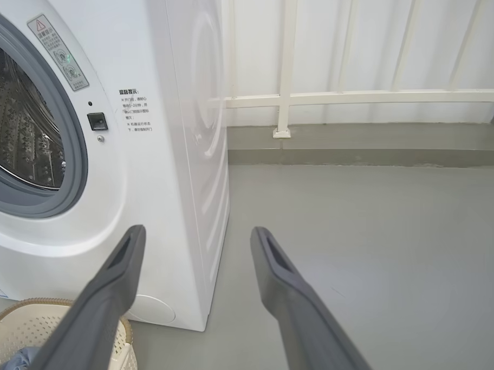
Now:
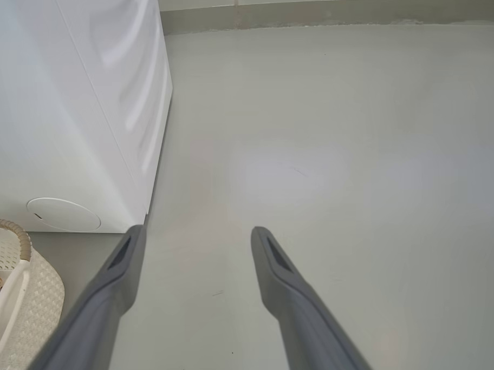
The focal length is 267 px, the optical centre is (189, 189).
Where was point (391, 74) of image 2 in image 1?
[417, 212]
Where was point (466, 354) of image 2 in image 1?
out of view
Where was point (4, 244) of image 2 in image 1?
hidden
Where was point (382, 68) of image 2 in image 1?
[408, 206]
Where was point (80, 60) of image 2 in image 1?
[195, 213]
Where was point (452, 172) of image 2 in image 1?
[477, 307]
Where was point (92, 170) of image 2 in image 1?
[187, 280]
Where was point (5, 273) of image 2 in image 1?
hidden
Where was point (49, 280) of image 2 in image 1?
[134, 363]
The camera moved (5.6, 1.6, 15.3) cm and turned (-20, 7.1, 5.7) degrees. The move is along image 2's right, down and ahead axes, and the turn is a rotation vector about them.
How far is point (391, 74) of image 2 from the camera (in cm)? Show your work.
In image 1: (417, 212)
Lens distortion: too large to triangulate
Estimated depth ≈ 61.4 cm
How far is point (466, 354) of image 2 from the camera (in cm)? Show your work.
In image 1: out of view, so can't triangulate
Estimated depth ≈ 29.8 cm
